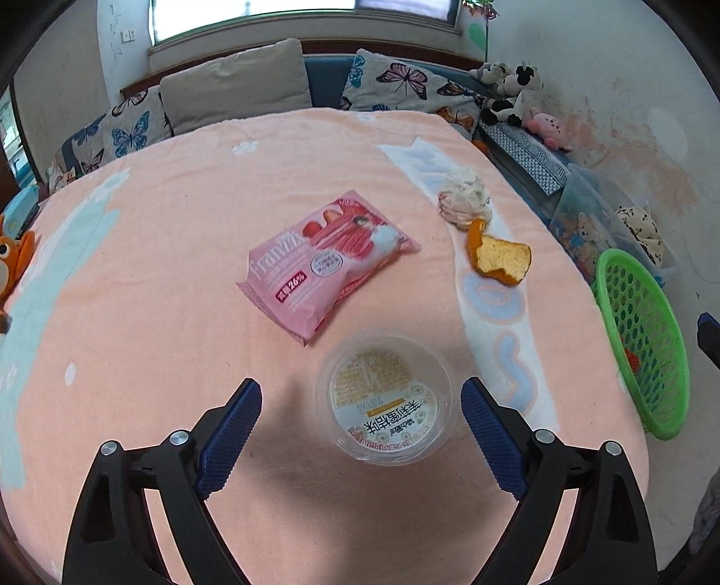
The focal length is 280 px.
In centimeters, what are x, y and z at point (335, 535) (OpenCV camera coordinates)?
(-1.3, 12.0, 10.8)

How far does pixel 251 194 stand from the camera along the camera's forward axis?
0.252 meters

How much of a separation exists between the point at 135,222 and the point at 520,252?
399 mm

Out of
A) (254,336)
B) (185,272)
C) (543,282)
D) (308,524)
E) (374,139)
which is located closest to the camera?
(308,524)

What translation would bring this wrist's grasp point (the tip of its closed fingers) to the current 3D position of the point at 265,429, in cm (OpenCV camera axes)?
(-5.2, 3.5, 0.8)

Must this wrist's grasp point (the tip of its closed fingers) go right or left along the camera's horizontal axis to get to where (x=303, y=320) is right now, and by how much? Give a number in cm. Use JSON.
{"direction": "left", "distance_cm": 3.2}

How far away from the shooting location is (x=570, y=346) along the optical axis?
180mm

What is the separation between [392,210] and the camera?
0.811 feet

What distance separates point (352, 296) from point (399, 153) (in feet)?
0.781

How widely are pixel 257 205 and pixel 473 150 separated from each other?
33.0 cm

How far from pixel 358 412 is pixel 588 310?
244 mm

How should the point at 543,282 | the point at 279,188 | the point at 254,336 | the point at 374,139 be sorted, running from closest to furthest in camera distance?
the point at 254,336 < the point at 543,282 < the point at 279,188 < the point at 374,139

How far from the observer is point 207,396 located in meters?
0.144

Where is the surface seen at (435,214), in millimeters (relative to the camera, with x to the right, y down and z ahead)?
(74, -88, 251)

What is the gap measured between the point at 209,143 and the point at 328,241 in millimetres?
333

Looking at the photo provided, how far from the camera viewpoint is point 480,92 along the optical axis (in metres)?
0.915

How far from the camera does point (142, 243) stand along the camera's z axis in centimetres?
21.1

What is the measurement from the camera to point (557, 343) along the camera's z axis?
0.594ft

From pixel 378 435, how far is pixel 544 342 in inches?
6.24

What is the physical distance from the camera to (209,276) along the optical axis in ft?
0.634

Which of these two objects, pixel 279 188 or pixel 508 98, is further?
pixel 508 98

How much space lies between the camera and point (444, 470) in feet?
0.431

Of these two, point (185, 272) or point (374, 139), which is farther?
point (374, 139)

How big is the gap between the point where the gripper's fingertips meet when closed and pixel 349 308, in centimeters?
6.5

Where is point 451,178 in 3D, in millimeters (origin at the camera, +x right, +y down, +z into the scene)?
(80, -110, 213)

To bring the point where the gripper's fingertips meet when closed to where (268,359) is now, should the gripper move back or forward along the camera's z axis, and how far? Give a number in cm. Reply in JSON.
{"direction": "forward", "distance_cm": 3.1}

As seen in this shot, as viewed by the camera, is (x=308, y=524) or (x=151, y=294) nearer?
(x=308, y=524)
